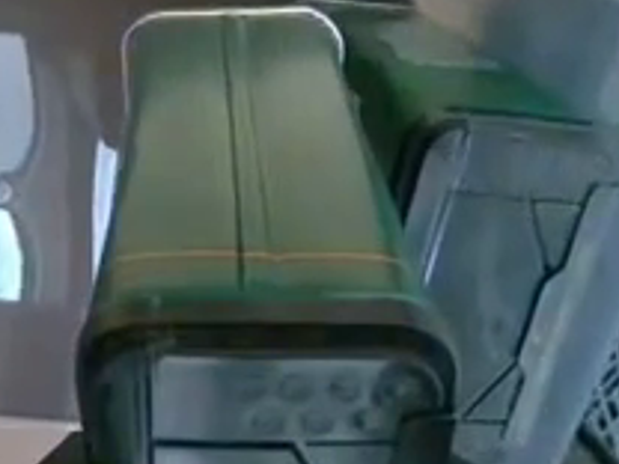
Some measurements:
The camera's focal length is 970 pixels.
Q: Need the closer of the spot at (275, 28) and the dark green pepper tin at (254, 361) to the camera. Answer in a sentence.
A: Pretty sure it's the dark green pepper tin at (254, 361).
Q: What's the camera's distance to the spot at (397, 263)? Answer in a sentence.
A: It's 8.4 cm away.
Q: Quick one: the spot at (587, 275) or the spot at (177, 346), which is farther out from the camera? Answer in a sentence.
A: It would be the spot at (587, 275).
